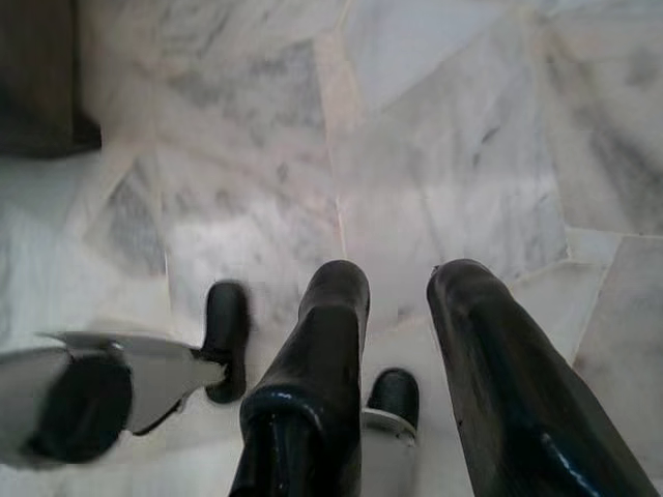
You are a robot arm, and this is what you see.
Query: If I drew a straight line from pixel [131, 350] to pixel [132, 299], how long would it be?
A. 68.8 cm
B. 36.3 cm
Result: B
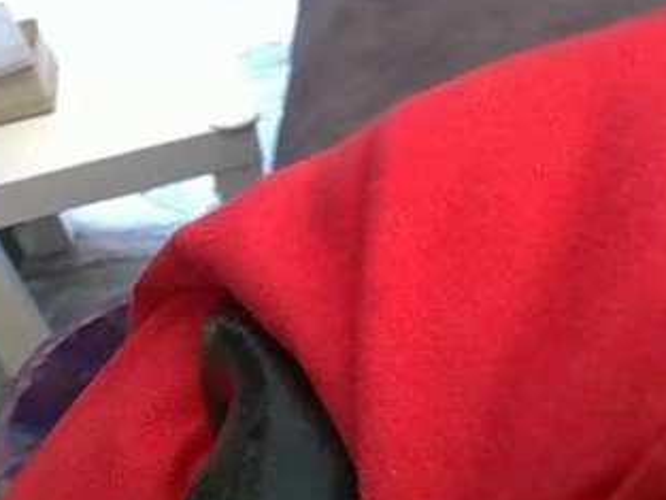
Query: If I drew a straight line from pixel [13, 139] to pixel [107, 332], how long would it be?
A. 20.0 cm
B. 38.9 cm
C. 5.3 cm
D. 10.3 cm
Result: A
